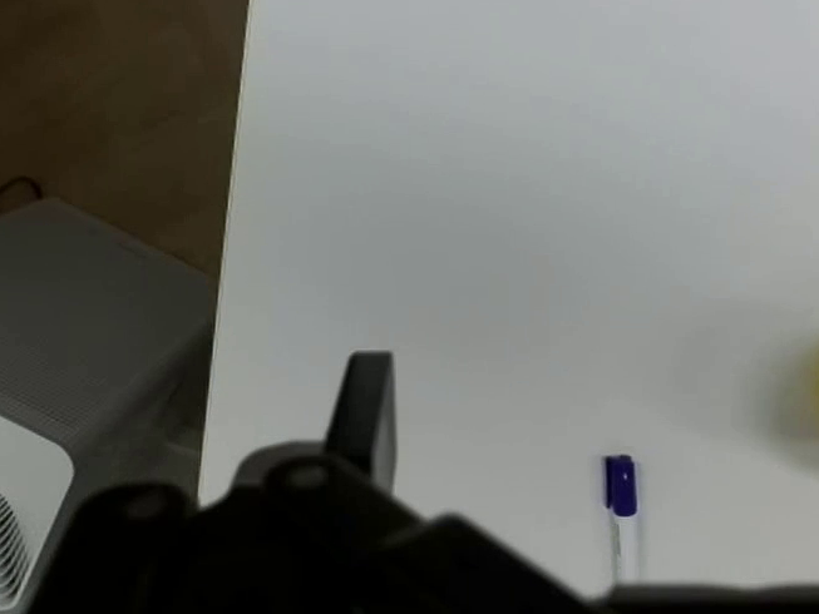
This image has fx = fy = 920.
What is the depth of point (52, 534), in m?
0.962
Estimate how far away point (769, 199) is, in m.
0.536
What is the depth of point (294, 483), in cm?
11.3
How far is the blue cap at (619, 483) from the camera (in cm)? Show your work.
Real span ~ 4.0 cm
Edge pixels: (619, 455), (621, 515)
Apparent span = sqrt((621 - 619)**2 + (515 - 455)**2) = 60 px
Distance = focal length * real span / apparent span = 920 * 4.0 / 60 = 61.3 cm
